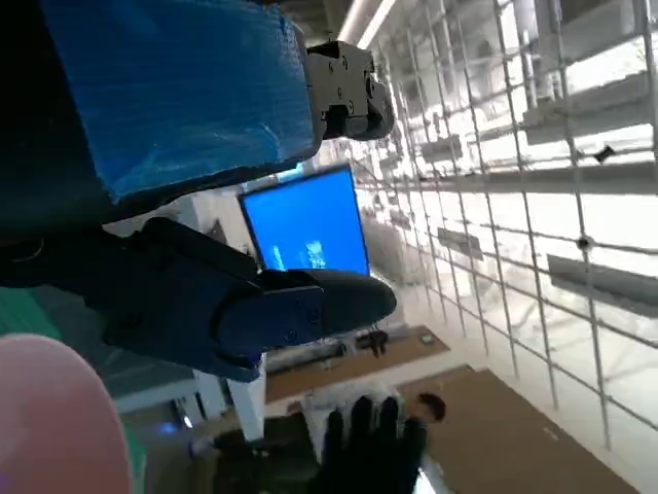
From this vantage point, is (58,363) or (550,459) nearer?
(58,363)

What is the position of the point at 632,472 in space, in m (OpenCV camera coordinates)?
(1.842, 1.347, 2.416)

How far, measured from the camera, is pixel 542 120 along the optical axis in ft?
9.413

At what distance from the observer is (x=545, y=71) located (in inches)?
106.42

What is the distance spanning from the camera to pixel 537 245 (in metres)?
3.281

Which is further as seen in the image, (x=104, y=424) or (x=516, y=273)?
(x=516, y=273)

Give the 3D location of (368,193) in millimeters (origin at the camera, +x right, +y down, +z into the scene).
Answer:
(559, -756, 5518)

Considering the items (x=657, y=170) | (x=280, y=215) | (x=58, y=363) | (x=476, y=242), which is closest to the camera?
(x=58, y=363)

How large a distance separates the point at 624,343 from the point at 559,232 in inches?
34.12

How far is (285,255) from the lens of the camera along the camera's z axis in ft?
3.989

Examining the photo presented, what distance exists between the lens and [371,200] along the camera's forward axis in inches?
218.03

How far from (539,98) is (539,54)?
0.289 m

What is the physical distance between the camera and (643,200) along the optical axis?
2.329 metres

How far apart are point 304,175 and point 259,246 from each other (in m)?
0.246

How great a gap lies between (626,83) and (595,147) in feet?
1.359

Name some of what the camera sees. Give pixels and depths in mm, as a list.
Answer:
- bowl (41,413): 290 mm

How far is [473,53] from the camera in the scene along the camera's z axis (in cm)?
337.1

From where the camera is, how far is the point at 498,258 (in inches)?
151.05
